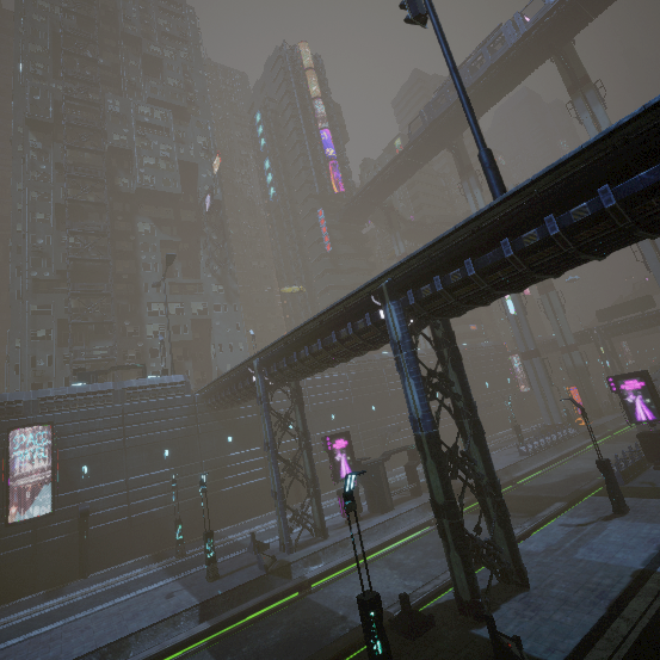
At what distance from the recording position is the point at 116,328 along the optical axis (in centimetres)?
4572

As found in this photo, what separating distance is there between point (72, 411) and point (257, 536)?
695 inches

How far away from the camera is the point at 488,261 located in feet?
38.9

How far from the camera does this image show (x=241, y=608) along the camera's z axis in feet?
60.9

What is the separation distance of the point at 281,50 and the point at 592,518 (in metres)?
89.9

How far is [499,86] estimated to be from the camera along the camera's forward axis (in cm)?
4544

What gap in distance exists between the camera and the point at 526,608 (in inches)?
518

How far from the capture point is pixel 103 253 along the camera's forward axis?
155ft

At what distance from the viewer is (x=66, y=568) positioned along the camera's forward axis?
2802cm

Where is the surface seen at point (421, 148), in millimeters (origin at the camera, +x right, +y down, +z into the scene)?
(13226, -26225, 54005)

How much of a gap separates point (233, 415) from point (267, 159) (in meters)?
57.9

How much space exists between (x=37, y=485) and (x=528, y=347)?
51.5 metres

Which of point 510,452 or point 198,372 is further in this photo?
point 198,372

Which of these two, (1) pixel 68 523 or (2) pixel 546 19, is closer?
(1) pixel 68 523

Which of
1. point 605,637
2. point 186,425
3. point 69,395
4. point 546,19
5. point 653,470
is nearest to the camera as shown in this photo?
point 605,637

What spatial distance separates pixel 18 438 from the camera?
28.3m

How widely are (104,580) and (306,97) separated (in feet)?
259

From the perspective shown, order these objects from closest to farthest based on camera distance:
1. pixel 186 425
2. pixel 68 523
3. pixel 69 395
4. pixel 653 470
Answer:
1. pixel 653 470
2. pixel 68 523
3. pixel 69 395
4. pixel 186 425

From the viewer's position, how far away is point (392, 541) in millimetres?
24087

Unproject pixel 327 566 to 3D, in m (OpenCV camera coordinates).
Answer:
(-0.14, 12.84, 21.47)

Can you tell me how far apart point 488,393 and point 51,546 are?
182ft

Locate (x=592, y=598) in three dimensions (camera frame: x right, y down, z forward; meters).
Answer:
(8.51, 8.67, 12.90)

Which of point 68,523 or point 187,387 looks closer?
point 68,523
